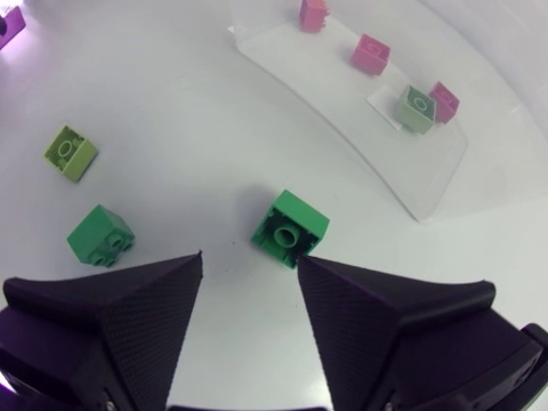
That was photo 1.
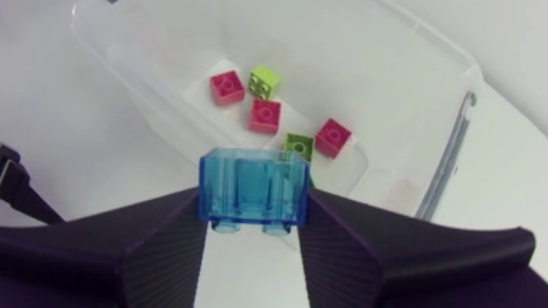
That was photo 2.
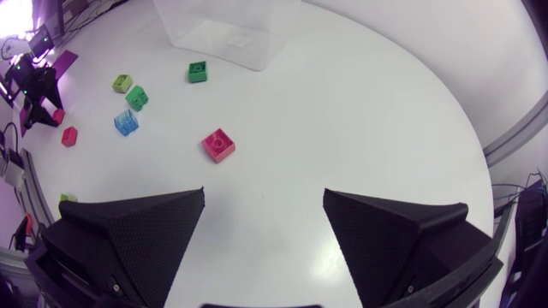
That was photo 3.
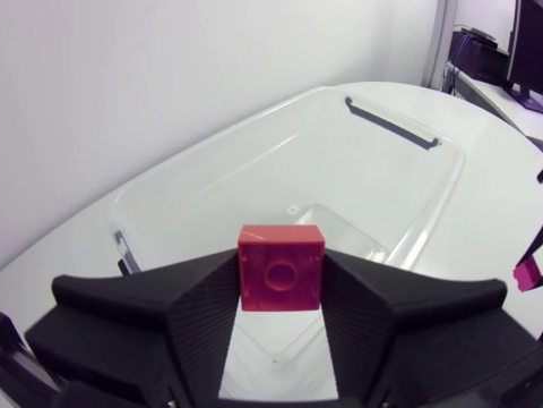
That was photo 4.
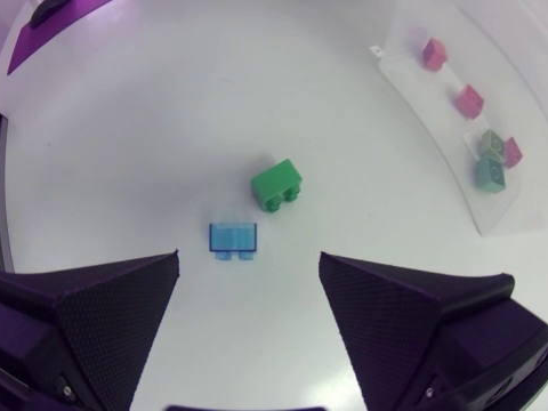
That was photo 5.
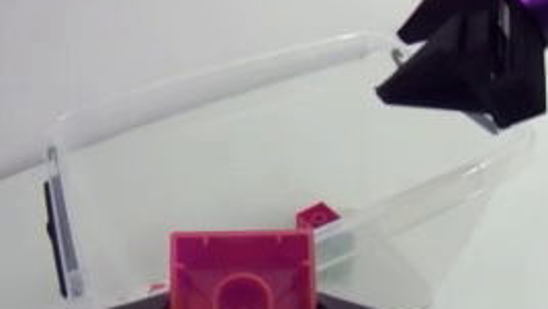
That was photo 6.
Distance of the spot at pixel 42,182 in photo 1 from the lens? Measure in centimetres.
15.0cm
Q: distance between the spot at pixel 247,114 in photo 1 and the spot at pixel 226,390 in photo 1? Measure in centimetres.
19.5cm
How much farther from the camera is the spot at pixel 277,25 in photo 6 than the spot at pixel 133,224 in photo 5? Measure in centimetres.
46.1cm
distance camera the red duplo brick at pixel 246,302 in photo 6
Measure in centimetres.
9.6cm
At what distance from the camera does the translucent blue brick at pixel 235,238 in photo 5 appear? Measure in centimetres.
16.9cm
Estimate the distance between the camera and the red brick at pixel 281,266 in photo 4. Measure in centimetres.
9.4cm
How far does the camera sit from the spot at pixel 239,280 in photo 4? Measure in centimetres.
9.5cm
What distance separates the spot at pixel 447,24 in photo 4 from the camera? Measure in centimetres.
53.9cm
